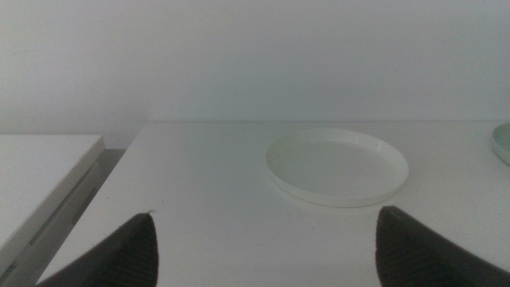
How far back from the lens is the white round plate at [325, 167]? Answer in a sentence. Along the camera's viewing axis, the white round plate at [325, 167] is 0.487 meters out.
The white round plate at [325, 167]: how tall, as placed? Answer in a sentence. As it sits, the white round plate at [325, 167] is 0.019 meters tall.
